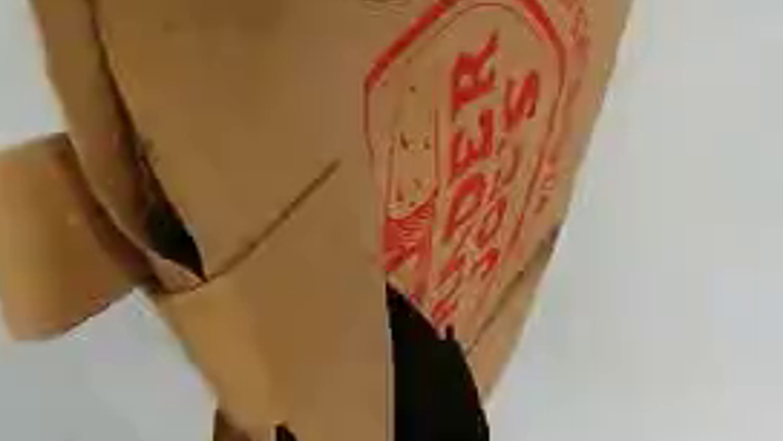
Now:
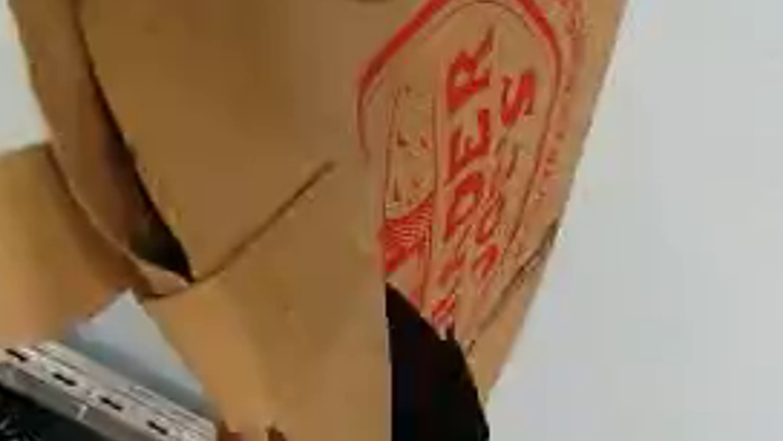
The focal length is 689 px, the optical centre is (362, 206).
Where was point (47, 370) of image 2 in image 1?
out of view
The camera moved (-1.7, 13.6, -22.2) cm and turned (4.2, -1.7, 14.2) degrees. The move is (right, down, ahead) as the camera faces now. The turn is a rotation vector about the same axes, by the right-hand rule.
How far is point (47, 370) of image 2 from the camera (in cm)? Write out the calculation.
Match in image 1: out of view, so can't triangulate
Depth ≈ 66.3 cm
